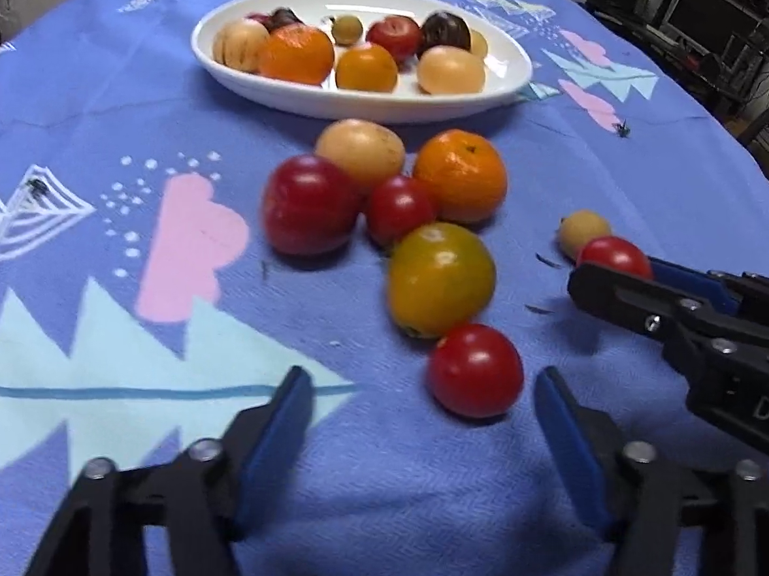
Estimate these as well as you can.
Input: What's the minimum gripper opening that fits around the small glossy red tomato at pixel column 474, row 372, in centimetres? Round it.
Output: About 3 centimetres across.
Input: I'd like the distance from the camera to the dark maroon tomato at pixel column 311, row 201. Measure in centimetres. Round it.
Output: Maybe 14 centimetres.
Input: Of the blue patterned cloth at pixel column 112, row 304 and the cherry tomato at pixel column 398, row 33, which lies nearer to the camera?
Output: The blue patterned cloth is in front.
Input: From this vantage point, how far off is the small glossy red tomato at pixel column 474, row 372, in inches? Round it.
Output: Somewhere near 5 inches.
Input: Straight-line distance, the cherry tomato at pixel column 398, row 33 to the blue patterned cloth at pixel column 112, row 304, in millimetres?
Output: Roughly 239 millimetres in a straight line.
